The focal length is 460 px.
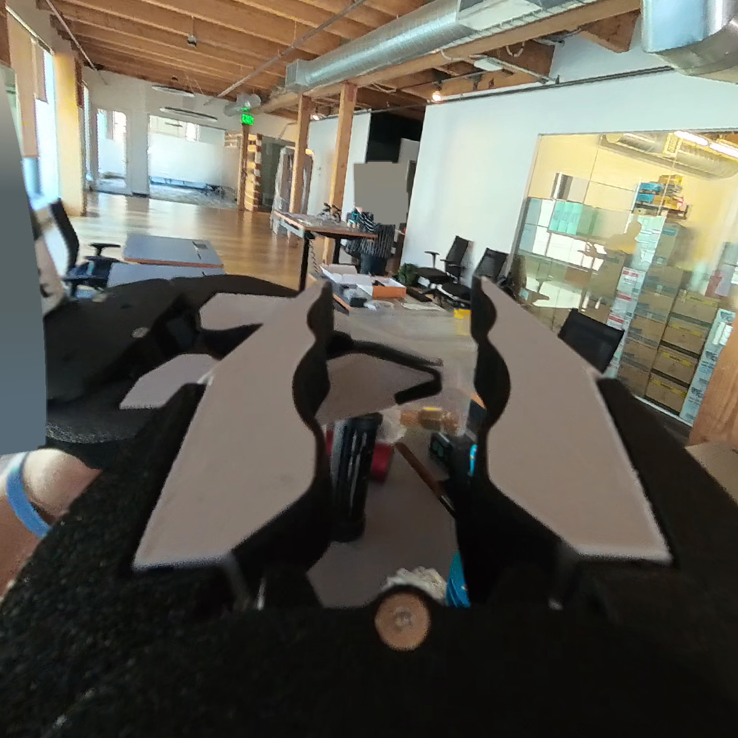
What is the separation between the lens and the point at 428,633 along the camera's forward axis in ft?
0.175

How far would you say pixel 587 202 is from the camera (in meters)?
4.603

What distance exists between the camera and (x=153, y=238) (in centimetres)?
454.6

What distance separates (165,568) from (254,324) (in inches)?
4.58

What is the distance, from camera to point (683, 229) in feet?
12.298

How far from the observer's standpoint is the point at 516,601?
5.7 centimetres

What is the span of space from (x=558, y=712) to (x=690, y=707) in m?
0.013

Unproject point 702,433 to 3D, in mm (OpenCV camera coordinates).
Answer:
(1762, 331, 2306)

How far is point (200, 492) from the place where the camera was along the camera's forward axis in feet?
0.245

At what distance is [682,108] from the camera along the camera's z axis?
3565 mm

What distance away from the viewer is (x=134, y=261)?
11.690 ft

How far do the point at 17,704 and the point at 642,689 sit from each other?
6.5 cm

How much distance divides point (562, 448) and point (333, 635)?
46mm

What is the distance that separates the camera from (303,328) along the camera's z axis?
0.110 m

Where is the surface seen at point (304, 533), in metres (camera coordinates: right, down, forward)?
(-0.010, 0.025, 0.074)

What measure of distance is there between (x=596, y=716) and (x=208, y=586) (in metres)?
0.047

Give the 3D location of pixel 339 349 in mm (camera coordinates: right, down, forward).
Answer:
(-9, -8, 155)
